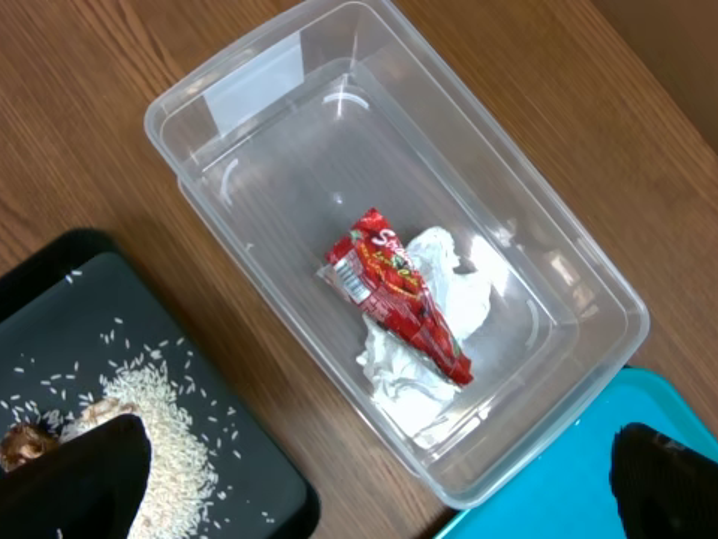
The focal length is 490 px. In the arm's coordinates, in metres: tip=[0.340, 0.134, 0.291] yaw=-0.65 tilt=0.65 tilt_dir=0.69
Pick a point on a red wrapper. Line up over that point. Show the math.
Red wrapper: pixel (373, 274)
Spot straight below the gripper: (316, 378)
Offset right in the picture ≈ 0.034 m
Offset up in the picture ≈ 0.073 m
Picture right, in the arm's axes = (cos(yaw), sin(yaw)) = (cos(-0.65), sin(-0.65)) = (0.796, -0.605)
Picture up, in the arm's axes = (-sin(yaw), cos(yaw)) = (0.605, 0.796)
Move = offset right * picture right + offset up * picture up = 0.034 * (0.796, -0.605) + 0.073 * (0.605, 0.796) = (0.071, 0.038) m
Goal = tip + move = (0.340, 0.134) + (0.071, 0.038) = (0.411, 0.172) m
Distance to move = sqrt(0.071^2 + 0.038^2) = 0.081 m
Already lined up (within 0.02 m)? 0.081 >= 0.02, so no
